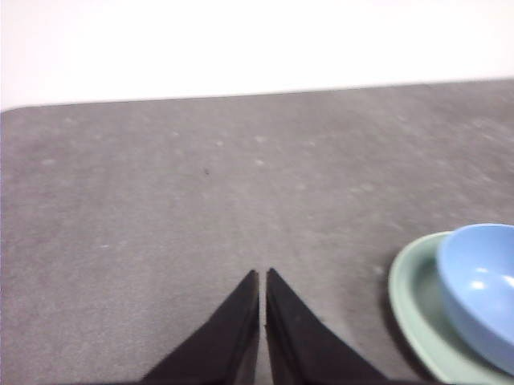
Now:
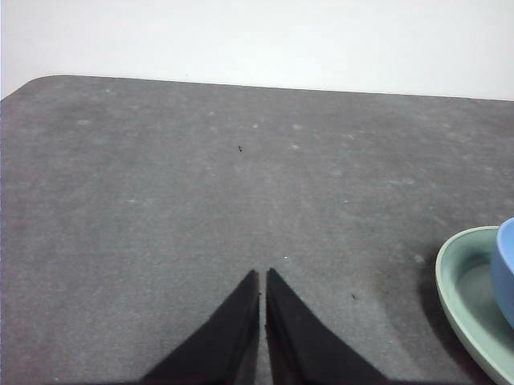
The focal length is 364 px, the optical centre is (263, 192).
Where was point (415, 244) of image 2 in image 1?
[375, 255]
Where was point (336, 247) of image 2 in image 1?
[302, 269]
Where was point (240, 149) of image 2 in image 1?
[206, 172]
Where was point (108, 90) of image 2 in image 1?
[69, 120]
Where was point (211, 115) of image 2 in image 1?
[175, 136]
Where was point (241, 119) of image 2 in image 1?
[205, 138]
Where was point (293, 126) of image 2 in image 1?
[256, 138]
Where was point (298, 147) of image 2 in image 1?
[262, 163]
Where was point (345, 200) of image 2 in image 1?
[310, 217]
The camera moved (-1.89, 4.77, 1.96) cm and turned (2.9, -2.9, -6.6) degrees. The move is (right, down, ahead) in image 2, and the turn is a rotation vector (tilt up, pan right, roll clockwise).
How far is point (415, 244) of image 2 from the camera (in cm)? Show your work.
Match in image 1: (375, 255)
Lens distortion: small
Without the rotation = (375, 255) rotated by (-2.9, 2.9, 6.6) degrees = (387, 289)
Disparity in y = 289 - 244 = 45 px
Pixels from centre = 289 - 192 = 97 px
Depth = (focal length * move down - pixels from centre * move ahead) / disparity = (364 * 4.77 - 97 * 1.96) / 45 = (1736.28 - 190.12) / 45 = 1546.16 / 45 = 34.4 cm
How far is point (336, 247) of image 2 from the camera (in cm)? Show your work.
Match in image 1: (302, 269)
Lens distortion: small
Without the rotation = (302, 269) rotated by (-2.9, 2.9, 6.6) degrees = (311, 294)
Disparity in y = 294 - 247 = 47 px
Pixels from centre = 294 - 192 = 102 px
Depth = (focal length * move down - pixels from centre * move ahead) / disparity = (364 * 4.77 - 102 * 1.96) / 47 = (1736.28 - 199.92) / 47 = 1536.36 / 47 = 32.7 cm
